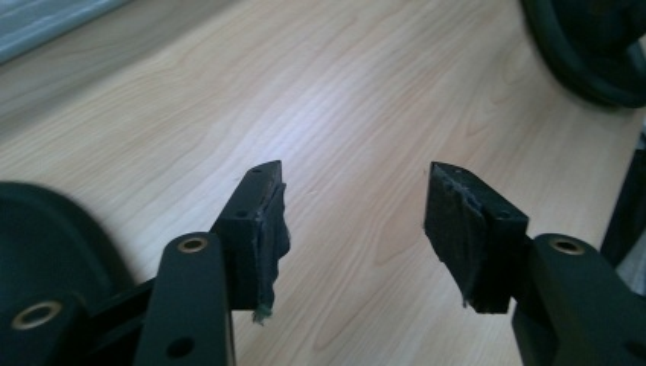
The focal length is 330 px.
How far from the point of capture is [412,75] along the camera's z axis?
0.851ft

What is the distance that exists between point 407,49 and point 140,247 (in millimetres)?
238

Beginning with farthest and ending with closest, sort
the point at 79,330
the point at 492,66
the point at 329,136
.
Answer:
the point at 492,66
the point at 329,136
the point at 79,330

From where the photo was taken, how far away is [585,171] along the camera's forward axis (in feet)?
0.884

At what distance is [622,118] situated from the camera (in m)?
0.307

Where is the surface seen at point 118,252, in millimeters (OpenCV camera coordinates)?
(-95, 32, 152)

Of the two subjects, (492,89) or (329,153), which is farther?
(492,89)

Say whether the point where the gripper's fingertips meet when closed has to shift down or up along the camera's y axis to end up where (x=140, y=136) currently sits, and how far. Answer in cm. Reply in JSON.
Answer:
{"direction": "up", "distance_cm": 2.9}

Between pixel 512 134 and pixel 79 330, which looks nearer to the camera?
pixel 79 330

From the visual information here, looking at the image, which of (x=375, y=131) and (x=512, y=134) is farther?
(x=512, y=134)

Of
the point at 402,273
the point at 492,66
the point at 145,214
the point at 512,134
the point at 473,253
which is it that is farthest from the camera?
the point at 492,66

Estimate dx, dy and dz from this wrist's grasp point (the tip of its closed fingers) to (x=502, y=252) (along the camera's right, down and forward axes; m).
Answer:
(0.030, 0.014, -0.038)

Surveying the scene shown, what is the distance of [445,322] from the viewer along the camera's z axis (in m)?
0.195

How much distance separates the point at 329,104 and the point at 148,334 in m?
0.198

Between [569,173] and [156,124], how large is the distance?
30.5cm

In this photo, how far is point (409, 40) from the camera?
0.895 ft

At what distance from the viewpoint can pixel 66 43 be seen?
199 millimetres

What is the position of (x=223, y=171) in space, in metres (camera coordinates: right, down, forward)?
(-0.059, -0.007, 0.194)

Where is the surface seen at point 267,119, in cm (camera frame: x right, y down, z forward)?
(-3.6, -4.1, 21.4)

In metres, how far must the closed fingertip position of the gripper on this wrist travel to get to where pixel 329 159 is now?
0.105

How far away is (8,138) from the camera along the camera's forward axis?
6.79 inches

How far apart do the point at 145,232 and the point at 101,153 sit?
0.171ft

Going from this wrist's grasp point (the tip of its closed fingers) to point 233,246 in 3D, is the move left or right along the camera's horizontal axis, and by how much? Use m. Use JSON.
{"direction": "left", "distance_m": 0.030}

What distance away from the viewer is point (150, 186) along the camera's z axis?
0.593ft

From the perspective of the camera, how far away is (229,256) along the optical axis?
0.077 meters

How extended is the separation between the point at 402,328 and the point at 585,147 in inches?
9.10

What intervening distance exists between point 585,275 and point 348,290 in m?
0.138
